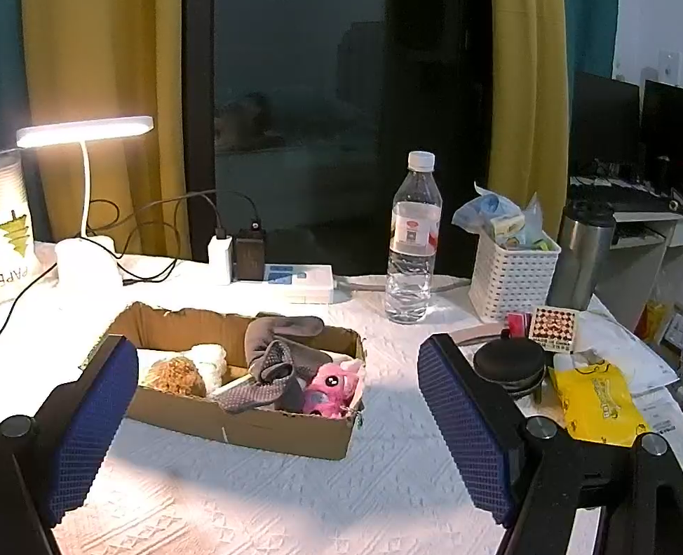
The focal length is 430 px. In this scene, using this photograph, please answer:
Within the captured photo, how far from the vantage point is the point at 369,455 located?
1.269ft

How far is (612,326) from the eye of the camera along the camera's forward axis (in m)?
0.498

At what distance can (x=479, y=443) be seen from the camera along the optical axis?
9.3cm

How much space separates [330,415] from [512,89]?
0.911 metres

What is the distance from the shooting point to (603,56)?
126.3 cm

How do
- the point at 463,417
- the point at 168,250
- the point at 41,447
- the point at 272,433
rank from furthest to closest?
the point at 168,250, the point at 272,433, the point at 463,417, the point at 41,447

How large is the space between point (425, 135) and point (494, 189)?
0.229 m

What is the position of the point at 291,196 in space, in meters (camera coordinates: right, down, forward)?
(-0.122, -0.197, 1.040)

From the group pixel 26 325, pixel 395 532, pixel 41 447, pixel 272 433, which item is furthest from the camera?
pixel 26 325

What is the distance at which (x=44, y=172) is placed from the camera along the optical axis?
625mm

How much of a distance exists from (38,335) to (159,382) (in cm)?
23.9

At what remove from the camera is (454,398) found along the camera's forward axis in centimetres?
10.8

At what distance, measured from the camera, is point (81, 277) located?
54.0 cm

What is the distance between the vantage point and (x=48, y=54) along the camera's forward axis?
50.9cm

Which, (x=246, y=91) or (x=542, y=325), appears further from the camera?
(x=246, y=91)

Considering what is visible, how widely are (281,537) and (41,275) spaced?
1.667 ft

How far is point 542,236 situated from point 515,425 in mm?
539

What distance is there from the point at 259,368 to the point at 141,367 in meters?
0.127

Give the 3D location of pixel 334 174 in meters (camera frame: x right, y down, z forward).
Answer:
(-0.016, -0.256, 1.057)

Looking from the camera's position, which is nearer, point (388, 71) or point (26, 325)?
point (26, 325)

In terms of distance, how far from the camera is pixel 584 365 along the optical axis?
43.7 cm

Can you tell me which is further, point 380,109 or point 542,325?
point 380,109

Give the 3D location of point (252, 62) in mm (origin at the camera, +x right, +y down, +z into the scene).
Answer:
(-188, -476, 858)
